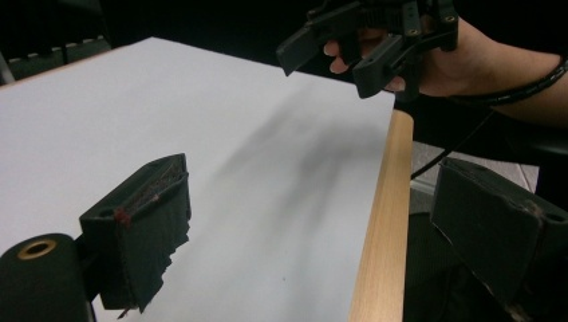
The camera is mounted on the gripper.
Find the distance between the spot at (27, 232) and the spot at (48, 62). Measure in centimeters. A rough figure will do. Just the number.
219

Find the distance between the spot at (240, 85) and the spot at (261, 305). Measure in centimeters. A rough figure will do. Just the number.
35

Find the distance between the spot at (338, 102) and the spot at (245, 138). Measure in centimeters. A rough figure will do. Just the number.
17

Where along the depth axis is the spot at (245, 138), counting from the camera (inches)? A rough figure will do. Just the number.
14

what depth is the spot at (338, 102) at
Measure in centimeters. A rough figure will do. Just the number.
45

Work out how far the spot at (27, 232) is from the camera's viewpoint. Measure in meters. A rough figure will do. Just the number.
0.22

